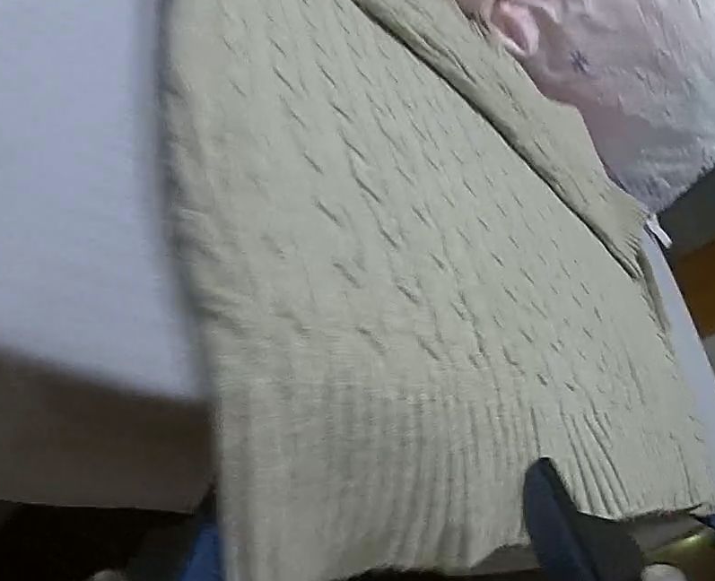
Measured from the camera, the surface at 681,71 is 51.6 centimetres away.
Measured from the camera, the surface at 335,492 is 10.3 centimetres away.
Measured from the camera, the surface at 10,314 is 7.3 centimetres away.
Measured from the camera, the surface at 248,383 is 9.4 centimetres away.
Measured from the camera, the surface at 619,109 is 54.3 centimetres away.
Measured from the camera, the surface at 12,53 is 9.3 centimetres away.
